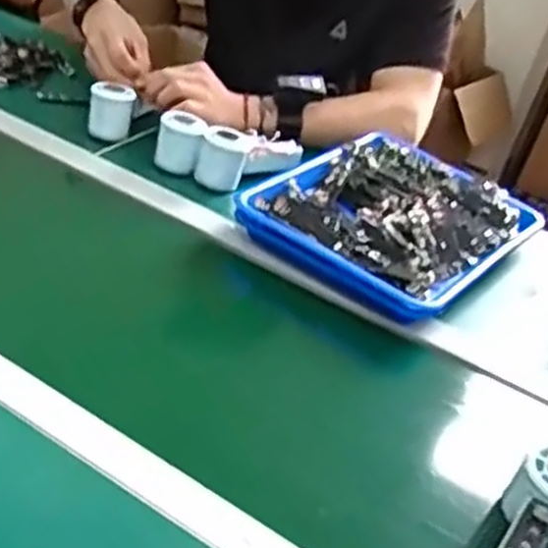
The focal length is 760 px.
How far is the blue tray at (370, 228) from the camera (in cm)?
87.4
